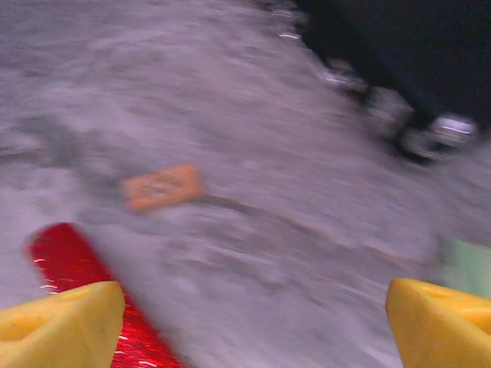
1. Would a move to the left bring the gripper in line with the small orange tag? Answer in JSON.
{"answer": true}
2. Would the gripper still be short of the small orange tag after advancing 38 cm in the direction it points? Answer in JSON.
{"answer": false}
